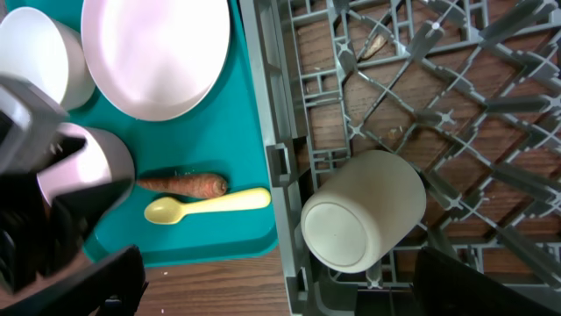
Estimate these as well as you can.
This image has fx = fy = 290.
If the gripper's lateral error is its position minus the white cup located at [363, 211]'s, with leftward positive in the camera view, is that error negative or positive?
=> positive
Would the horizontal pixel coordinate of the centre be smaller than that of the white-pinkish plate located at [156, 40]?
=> no
